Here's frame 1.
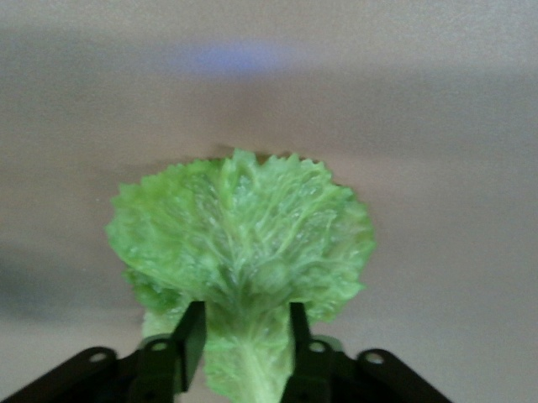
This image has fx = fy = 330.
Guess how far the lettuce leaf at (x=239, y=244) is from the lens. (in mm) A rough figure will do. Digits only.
135
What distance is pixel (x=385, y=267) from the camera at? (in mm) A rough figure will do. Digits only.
163
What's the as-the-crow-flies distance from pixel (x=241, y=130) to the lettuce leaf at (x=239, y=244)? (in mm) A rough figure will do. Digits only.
46
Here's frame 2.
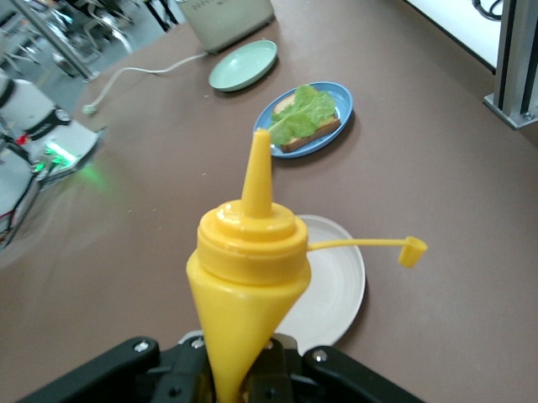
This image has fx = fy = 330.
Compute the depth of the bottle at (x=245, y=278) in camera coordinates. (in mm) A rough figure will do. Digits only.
101
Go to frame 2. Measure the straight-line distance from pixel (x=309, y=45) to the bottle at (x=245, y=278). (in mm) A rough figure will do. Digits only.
833
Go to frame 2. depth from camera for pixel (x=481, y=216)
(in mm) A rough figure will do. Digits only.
387
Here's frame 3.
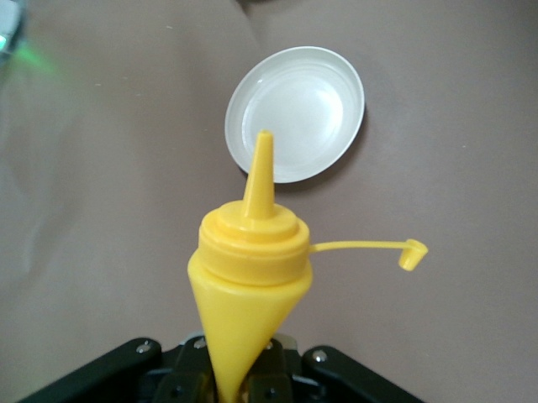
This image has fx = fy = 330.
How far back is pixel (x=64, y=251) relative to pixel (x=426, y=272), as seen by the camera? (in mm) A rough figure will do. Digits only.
233
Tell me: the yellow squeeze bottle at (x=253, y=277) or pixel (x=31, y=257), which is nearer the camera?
yellow squeeze bottle at (x=253, y=277)
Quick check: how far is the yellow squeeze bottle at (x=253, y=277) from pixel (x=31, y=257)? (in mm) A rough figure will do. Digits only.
701
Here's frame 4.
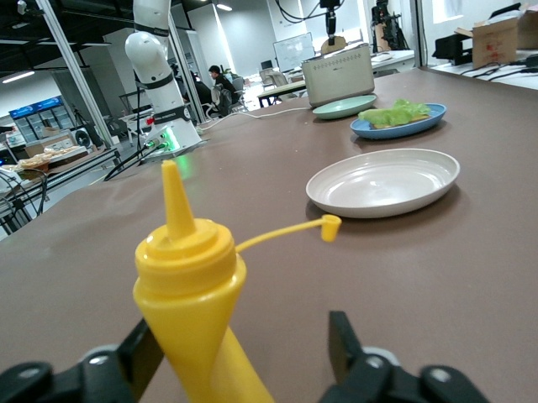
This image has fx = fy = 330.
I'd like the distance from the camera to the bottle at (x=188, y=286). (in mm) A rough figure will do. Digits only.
111
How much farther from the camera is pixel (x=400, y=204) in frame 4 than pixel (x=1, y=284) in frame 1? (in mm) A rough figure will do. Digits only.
192
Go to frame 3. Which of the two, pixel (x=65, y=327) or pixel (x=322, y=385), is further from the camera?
pixel (x=65, y=327)
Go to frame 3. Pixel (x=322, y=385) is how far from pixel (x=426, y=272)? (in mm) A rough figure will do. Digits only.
297
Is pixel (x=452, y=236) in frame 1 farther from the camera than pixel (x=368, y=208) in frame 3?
Nope.
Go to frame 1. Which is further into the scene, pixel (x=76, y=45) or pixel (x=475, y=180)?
pixel (x=475, y=180)
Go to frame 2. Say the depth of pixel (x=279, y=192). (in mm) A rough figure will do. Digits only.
554
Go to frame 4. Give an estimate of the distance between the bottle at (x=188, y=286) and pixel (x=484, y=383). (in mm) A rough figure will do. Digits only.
186
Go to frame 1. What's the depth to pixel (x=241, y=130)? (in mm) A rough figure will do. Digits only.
129
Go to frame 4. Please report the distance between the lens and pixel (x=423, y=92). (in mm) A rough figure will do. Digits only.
997
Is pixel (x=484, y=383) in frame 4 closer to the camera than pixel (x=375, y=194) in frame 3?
Yep.
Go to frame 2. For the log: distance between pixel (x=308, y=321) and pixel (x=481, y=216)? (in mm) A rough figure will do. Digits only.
243
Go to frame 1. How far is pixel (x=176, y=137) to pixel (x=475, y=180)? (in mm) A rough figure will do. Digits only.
129
